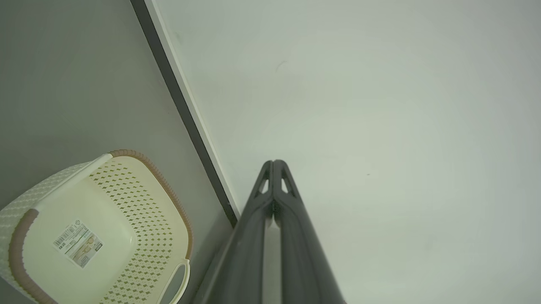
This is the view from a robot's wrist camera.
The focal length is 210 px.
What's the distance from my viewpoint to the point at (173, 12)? 47.1 cm.
